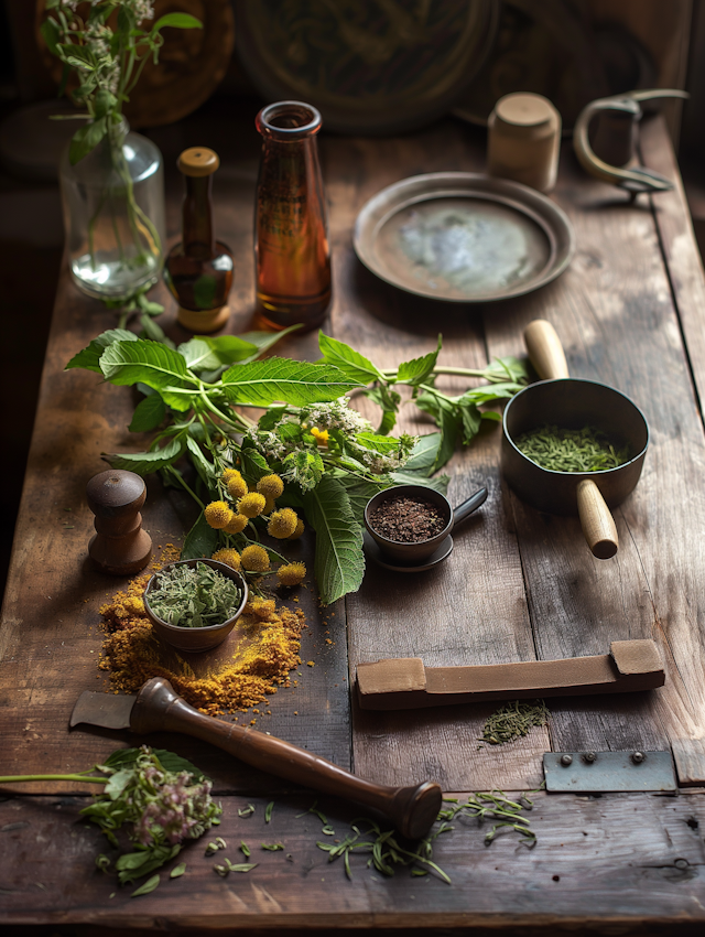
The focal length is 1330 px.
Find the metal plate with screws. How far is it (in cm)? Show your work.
Pixel: (609, 771)
Opposite edges: (543, 771), (674, 772)
Size in pixels = √((674 − 543)² + (772 − 771)²) = 131 px
Real size ≈ 9.5 cm
Depth = focal length × real size ÷ size in pixels = 1330 × 9.5 ÷ 131 = 96.5 cm
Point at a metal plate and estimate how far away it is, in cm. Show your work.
Pixel: (464, 236)
Opposite edges: (356, 232), (574, 243)
Size in pixels = √((574 − 356)² + (243 − 232)²) = 218 px
Real size ≈ 23.4 cm
Depth = focal length × real size ÷ size in pixels = 1330 × 23.4 ÷ 218 = 142.8 cm
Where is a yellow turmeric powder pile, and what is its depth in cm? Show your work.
Pixel: (224, 666)
Opposite edges: (102, 646), (299, 661)
Size in pixels = √((299 − 102)² + (661 − 646)²) = 198 px
Real size ≈ 15.2 cm
Depth = focal length × real size ÷ size in pixels = 1330 × 15.2 ÷ 198 = 102.1 cm
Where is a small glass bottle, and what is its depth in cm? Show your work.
Pixel: (290, 221)
Opposite edges: (288, 101), (292, 324)
Size in pixels = √((292 − 288)² + (324 − 101)²) = 223 px
Real size ≈ 20.7 cm
Depth = focal length × real size ÷ size in pixels = 1330 × 20.7 ÷ 223 = 123.5 cm
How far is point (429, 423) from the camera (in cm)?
122.1
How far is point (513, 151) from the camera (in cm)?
143.8
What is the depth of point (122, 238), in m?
1.332
